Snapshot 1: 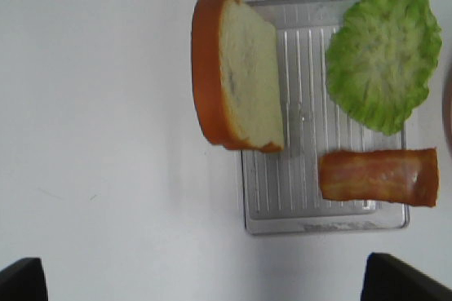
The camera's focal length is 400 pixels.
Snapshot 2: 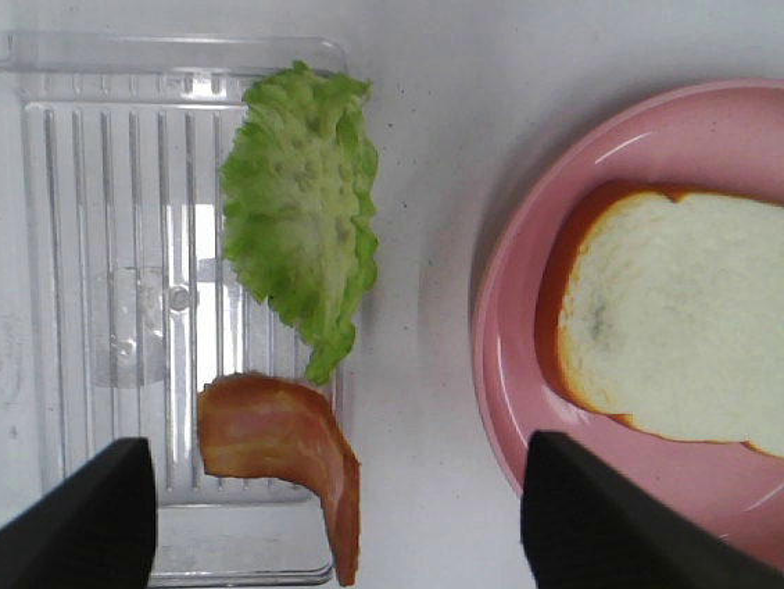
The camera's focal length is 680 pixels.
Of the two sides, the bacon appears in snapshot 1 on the right.
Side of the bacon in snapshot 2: left.
